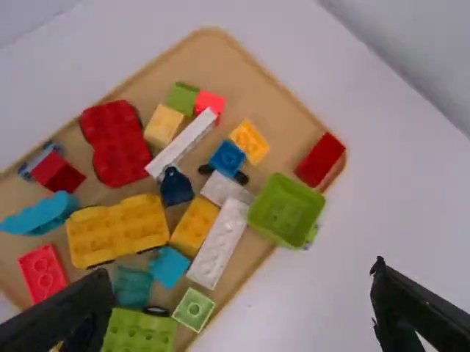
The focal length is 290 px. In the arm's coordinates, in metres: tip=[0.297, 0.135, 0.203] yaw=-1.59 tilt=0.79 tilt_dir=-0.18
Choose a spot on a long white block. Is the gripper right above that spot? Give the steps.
Long white block: pixel (220, 246)
Spot straight below the gripper: (208, 277)
Error right in the image ≈ 0.012 m
Error up in the image ≈ 0.030 m
Image right, in the arm's axes = (cos(yaw), sin(yaw)) = (cos(-1.59), sin(-1.59)) = (-0.019, -1.000)
Image up, in the arm's axes = (-sin(yaw), cos(yaw)) = (1.000, -0.019)
Move = error right × image right + error up × image up = 0.012 × (-0.019, -1.000) + 0.030 × (1.000, -0.019) = (0.030, -0.013) m
New position = tip + move = (0.297, 0.135) + (0.030, -0.013) = (0.327, 0.122) m
Distance to move = √(0.030² + (-0.013)²) = 0.033 m
Lined up (within 0.02 m)? 0.033 ≥ 0.02, so no
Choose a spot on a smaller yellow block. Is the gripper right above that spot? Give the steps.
Smaller yellow block: pixel (194, 224)
Spot straight below the gripper: (208, 277)
Error right in the image ≈ -0.016 m
Error up in the image ≈ 0.054 m
Image right, in the arm's axes = (cos(yaw), sin(yaw)) = (cos(-1.59), sin(-1.59)) = (-0.019, -1.000)
Image up, in the arm's axes = (-sin(yaw), cos(yaw)) = (1.000, -0.019)
Move = error right × image right + error up × image up = -0.016 × (-0.019, -1.000) + 0.054 × (1.000, -0.019) = (0.054, 0.015) m
New position = tip + move = (0.297, 0.135) + (0.054, 0.015) = (0.351, 0.150) m
Distance to move = √(0.054² + 0.015²) = 0.056 m
Lined up (within 0.02 m)? 0.056 ≥ 0.02, so no
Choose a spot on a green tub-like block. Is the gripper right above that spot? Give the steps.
Green tub-like block: pixel (284, 211)
Spot straight below the gripper: (208, 277)
Error right in the image ≈ 0.081 m
Error up in the image ≈ 0.069 m
Image right, in the arm's axes = (cos(yaw), sin(yaw)) = (cos(-1.59), sin(-1.59)) = (-0.019, -1.000)
Image up, in the arm's axes = (-sin(yaw), cos(yaw)) = (1.000, -0.019)
Move = error right × image right + error up × image up = 0.081 × (-0.019, -1.000) + 0.069 × (1.000, -0.019) = (0.067, -0.082) m
New position = tip + move = (0.297, 0.135) + (0.067, -0.082) = (0.364, 0.053) m
Distance to move = √(0.067² + (-0.082)²) = 0.106 m
Lined up (within 0.02 m)? 0.106 ≥ 0.02, so no
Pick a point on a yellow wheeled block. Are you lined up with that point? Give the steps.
Yellow wheeled block: pixel (120, 231)
Spot straight below the gripper: (208, 277)
Error right in the image ≈ -0.090 m
Error up in the image ≈ 0.044 m
Image right, in the arm's axes = (cos(yaw), sin(yaw)) = (cos(-1.59), sin(-1.59)) = (-0.019, -1.000)
Image up, in the arm's axes = (-sin(yaw), cos(yaw)) = (1.000, -0.019)
Move = error right × image right + error up × image up = -0.090 × (-0.019, -1.000) + 0.044 × (1.000, -0.019) = (0.046, 0.089) m
New position = tip + move = (0.297, 0.135) + (0.046, 0.089) = (0.343, 0.224) m
Distance to move = √(0.046² + 0.089²) = 0.100 m
Lined up (within 0.02 m)? 0.100 ≥ 0.02, so no
